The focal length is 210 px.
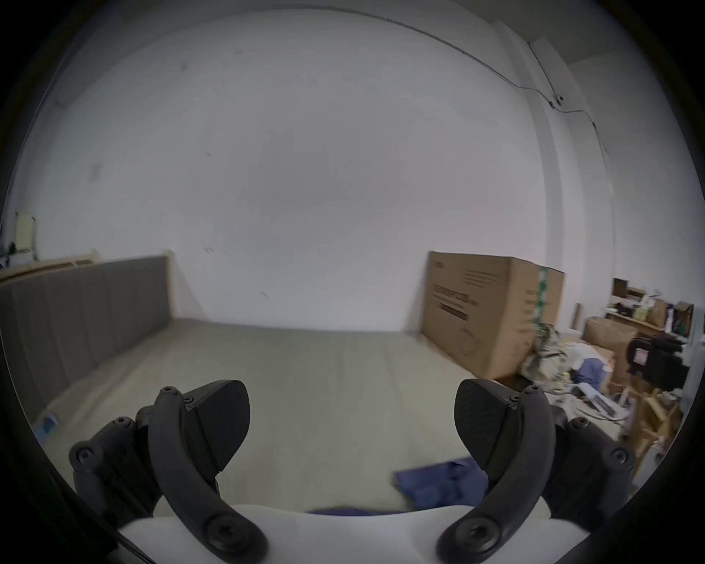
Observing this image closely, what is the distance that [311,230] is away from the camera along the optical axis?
1051mm

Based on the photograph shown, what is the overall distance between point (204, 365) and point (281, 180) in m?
0.936

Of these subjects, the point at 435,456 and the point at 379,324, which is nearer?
the point at 435,456

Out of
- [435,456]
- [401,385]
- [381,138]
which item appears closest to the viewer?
[435,456]

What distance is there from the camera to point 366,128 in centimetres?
100.3

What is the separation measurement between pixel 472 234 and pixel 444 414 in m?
1.165

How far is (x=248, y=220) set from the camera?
976 mm

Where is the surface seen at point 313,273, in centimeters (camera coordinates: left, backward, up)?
(21.1, -108.7, 4.8)

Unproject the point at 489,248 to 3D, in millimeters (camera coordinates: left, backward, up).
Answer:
(-985, -1286, 252)

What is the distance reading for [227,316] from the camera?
102.6 cm

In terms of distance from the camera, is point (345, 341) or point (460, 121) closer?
point (345, 341)

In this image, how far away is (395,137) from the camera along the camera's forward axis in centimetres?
104.2

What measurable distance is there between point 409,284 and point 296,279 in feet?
2.144

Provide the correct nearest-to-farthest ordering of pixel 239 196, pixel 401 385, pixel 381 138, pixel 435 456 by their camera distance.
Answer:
pixel 435 456 → pixel 401 385 → pixel 239 196 → pixel 381 138

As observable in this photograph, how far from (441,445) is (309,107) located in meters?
1.594

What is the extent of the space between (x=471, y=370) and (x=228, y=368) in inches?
38.29

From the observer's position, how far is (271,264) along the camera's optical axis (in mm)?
1038

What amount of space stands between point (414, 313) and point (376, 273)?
1.174 ft

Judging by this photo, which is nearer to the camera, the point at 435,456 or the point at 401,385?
the point at 435,456

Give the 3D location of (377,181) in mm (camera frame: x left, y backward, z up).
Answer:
(-138, -1072, 567)

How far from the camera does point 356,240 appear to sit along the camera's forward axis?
110.5cm

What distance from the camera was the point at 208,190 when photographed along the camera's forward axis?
0.895 m

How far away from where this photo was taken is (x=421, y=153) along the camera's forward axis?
3.570ft
